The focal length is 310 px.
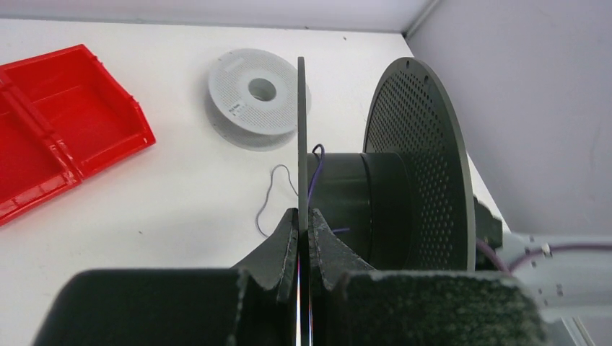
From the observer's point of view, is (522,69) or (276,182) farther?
(522,69)

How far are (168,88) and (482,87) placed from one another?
0.76 meters

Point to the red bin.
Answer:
(66, 122)

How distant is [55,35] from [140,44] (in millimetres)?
134

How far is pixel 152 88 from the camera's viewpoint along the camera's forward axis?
0.58 m

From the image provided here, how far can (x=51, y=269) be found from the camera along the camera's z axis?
0.42 metres

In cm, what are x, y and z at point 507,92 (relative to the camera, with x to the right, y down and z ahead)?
(48.8, -20.8, 76.5)

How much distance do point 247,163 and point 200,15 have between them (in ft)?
1.19

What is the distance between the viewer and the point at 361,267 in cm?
8.0

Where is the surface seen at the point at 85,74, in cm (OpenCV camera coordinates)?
(-37.0, -16.8, 50.9)

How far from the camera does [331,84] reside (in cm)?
76.0

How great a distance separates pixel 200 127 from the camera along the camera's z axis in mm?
585

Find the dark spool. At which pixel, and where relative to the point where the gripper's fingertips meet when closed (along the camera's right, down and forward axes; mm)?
[416,166], offset (61, -24, 28)

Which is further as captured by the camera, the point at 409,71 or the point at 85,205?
the point at 85,205

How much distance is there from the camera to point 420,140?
6.79 inches

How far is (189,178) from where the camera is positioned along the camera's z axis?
54.1 centimetres

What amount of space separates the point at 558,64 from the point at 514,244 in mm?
503

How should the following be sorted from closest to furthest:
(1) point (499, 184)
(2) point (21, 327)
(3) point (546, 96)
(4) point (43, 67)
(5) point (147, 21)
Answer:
(2) point (21, 327)
(4) point (43, 67)
(5) point (147, 21)
(3) point (546, 96)
(1) point (499, 184)

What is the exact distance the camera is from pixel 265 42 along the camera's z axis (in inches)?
28.93
